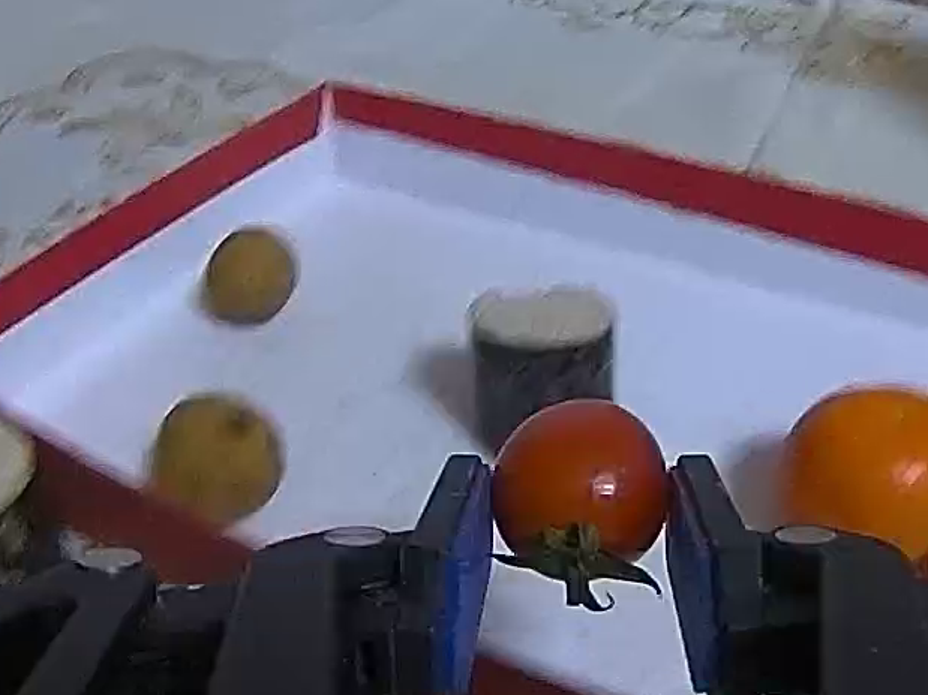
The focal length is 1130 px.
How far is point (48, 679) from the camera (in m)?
0.068
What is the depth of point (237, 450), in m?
0.224
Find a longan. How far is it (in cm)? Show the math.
Location: (249, 276)
Endpoints: (226, 324), (273, 229)
Size in pixels = √((273 - 226)² + (324 - 229)²) = 106 px
Actual size ≈ 2.9 cm
Depth = focal length × actual size / size in pixels = 1130 × 2.9 / 106 = 30.9 cm
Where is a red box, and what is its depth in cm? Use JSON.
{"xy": [735, 195], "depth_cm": 33.4}
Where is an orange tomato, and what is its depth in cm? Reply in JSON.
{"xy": [879, 471], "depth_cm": 22.6}
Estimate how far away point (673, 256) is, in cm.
34.1
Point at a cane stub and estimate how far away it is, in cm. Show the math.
Location: (541, 366)
Endpoints: (474, 372), (614, 363)
Size in pixels = √((614 - 474)² + (372 - 363)²) = 140 px
Actual size ≈ 3.2 cm
Depth = focal length × actual size / size in pixels = 1130 × 3.2 / 140 = 25.8 cm
